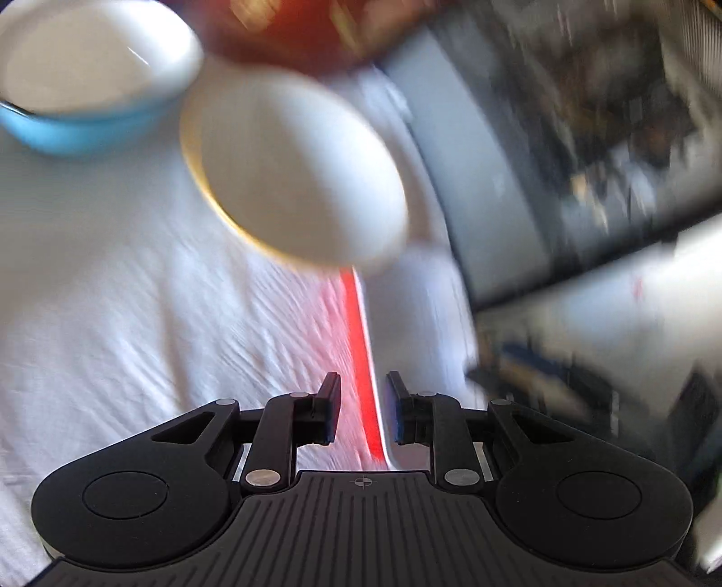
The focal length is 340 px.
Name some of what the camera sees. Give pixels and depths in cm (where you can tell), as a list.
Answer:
- blue bowl (90,77)
- white cloth (136,316): 15.5 cm
- red strip (361,361): 23.2 cm
- white bowl (293,172): 21.4 cm

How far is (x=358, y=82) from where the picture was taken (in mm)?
329

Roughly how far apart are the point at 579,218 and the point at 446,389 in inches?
7.38

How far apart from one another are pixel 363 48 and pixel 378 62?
58 millimetres

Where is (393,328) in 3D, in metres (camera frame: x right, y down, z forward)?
(0.027, 0.024, 0.273)

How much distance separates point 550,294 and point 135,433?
0.992ft

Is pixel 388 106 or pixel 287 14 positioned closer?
pixel 287 14

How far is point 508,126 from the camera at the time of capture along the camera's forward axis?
0.900ft

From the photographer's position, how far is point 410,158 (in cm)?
33.0

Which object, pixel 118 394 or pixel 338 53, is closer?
pixel 118 394

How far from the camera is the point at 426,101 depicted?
33.2 cm

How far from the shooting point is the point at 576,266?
0.754 ft

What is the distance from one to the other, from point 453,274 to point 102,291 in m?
0.272

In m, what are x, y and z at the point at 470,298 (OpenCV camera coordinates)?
(0.102, 0.000, 0.303)

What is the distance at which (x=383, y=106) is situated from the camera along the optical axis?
356 millimetres

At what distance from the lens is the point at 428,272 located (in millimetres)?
304

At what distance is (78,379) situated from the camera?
0.403 feet

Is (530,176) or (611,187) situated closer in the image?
(611,187)
